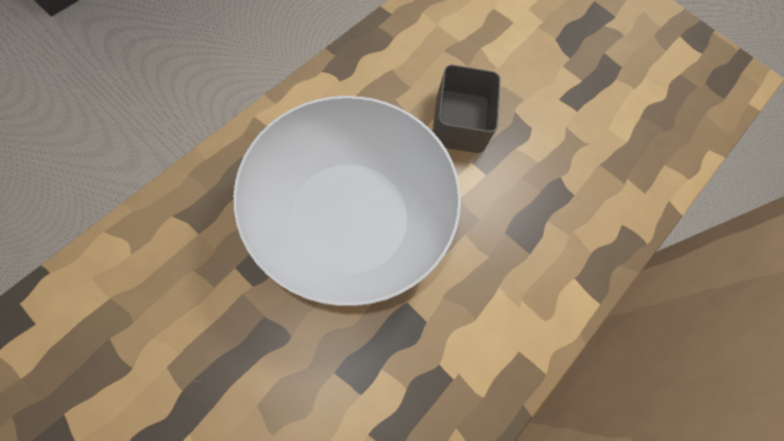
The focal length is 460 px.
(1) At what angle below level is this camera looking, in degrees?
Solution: 70
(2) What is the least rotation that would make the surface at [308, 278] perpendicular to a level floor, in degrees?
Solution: 43
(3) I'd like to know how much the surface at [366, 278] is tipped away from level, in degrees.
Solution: 40
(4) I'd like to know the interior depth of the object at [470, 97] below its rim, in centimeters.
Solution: 5.6
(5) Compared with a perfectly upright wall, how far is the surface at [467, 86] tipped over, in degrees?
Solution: 0
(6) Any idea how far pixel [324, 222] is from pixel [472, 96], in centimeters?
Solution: 29.0
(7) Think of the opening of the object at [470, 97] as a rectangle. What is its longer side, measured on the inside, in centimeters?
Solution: 9.2
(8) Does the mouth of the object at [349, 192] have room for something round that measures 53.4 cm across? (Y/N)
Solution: N.
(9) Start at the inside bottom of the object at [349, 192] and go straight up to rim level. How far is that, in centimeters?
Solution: 8.1
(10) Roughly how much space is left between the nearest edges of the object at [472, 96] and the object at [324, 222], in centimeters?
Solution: 3.9
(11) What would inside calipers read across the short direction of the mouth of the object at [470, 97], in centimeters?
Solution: 7.4
